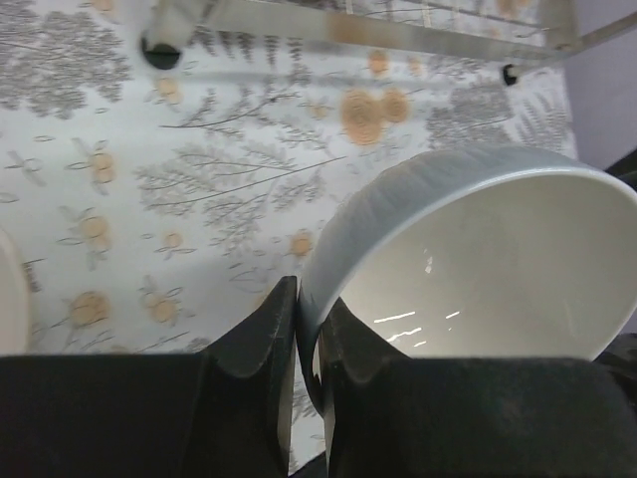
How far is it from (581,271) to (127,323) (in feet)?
0.721

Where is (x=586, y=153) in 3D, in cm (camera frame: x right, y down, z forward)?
(38.5, -12.4, 53.8)

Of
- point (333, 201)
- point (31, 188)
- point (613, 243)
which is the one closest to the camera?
point (613, 243)

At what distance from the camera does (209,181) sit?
0.247m

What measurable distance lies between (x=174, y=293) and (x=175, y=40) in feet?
0.472

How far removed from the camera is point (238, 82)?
0.259m

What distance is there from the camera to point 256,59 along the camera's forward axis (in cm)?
26.7

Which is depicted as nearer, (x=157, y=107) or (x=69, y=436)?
(x=69, y=436)

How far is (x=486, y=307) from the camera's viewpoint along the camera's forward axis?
0.175 m

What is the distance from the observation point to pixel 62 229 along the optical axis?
20.3 cm

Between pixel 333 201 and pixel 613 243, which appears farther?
pixel 333 201

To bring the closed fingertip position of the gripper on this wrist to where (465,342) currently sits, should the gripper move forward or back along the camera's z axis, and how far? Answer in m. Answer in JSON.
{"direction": "forward", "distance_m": 0.031}

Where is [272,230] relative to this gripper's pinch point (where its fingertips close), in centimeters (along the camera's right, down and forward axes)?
(-2.5, -2.6, 12.0)

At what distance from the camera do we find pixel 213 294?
24.5 cm

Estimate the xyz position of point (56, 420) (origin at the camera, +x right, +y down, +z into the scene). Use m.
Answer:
(-0.020, 0.014, 0.031)

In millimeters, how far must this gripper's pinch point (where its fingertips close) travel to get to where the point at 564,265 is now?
100

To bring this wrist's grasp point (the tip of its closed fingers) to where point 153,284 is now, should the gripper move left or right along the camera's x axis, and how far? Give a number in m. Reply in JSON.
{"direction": "left", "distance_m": 0.090}

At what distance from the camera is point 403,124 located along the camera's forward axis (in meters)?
0.343

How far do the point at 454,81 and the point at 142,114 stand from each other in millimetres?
299

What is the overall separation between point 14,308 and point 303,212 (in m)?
0.182

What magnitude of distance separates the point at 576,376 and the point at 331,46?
31.6 centimetres

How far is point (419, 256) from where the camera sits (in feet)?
0.580

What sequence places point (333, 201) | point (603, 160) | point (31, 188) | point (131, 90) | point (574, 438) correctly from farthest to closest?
point (603, 160) > point (333, 201) > point (131, 90) > point (31, 188) > point (574, 438)

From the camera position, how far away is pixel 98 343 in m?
0.210

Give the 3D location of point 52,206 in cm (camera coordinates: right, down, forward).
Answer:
(-13.4, -1.9, 20.0)

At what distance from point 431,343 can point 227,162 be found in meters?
0.164
